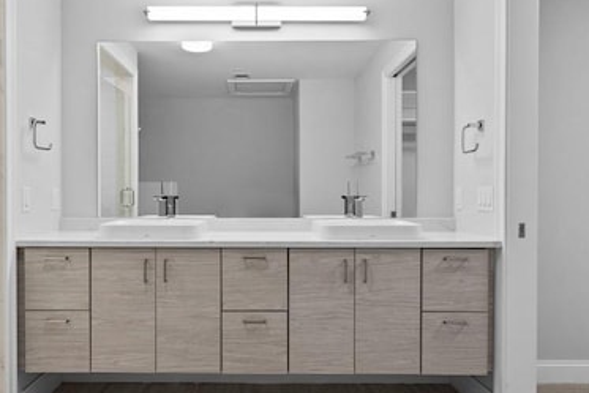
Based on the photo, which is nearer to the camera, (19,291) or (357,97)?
(19,291)

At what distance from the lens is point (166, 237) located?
310 cm

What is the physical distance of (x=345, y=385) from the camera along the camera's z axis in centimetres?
365

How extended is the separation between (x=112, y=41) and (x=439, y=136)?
5.97 ft

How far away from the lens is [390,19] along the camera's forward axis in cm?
374

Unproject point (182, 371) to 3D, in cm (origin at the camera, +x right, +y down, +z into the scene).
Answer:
(-49, 76, 299)

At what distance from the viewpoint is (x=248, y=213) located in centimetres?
373

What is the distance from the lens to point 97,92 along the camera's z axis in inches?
145

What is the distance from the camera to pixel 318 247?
302 centimetres

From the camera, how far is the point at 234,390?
3534 mm

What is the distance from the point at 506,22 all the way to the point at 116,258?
1.93 m

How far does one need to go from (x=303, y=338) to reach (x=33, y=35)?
6.16 ft

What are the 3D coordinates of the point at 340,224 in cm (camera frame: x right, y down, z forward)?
(20, 13, 316)

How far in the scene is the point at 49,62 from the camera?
343 centimetres

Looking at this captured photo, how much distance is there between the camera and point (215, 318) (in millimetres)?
3008

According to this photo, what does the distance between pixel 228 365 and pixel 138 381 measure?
2.81 feet

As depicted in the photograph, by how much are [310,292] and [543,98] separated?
5.62ft

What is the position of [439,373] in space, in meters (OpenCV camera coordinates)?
(0.63, 0.77, 3.05)

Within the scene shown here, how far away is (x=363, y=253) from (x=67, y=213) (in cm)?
164

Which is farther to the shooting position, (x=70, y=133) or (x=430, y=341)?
(x=70, y=133)

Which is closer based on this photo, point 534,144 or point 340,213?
point 534,144
